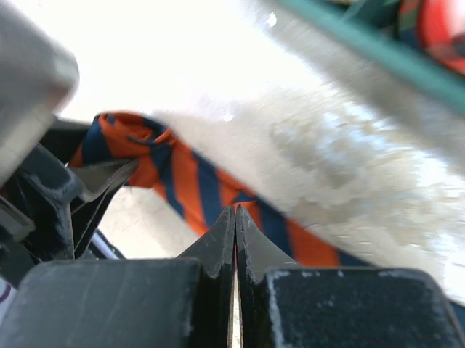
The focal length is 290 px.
[request] left or right of the gripper, the fabric near [197, 188]?
[reply] left
[request] gripper pushed 0.8 inches where it points... still short of the fabric near [197, 188]?
[reply] yep
